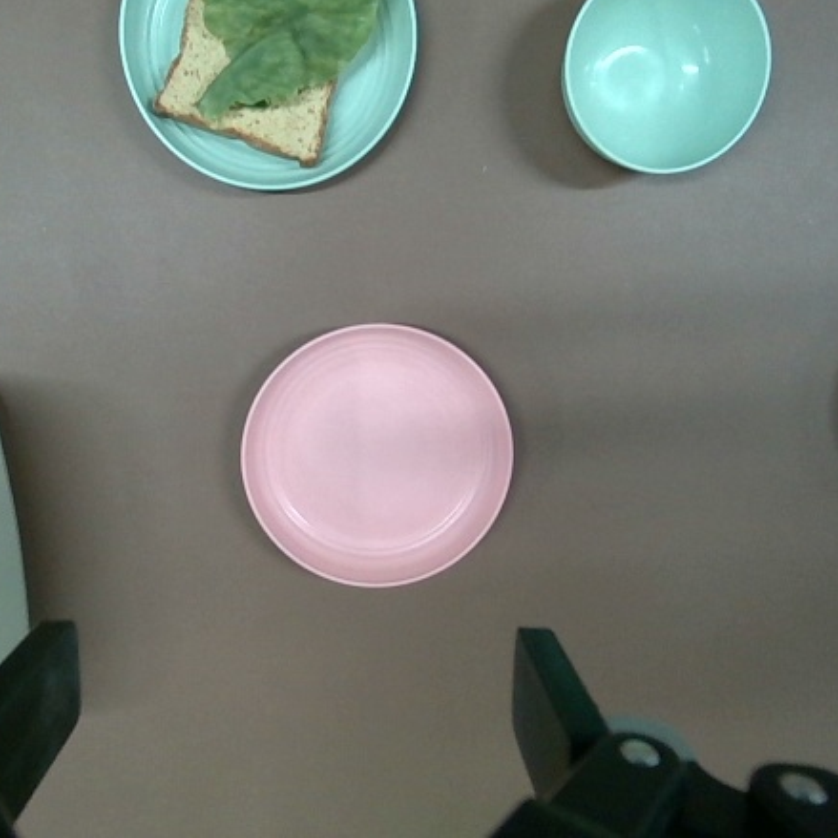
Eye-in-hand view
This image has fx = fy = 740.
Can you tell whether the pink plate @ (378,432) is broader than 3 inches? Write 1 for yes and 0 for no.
1
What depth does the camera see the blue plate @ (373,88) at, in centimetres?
51.0 centimetres
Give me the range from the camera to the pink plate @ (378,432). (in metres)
0.556 metres
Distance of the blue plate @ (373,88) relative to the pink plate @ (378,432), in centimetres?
24.5 centimetres
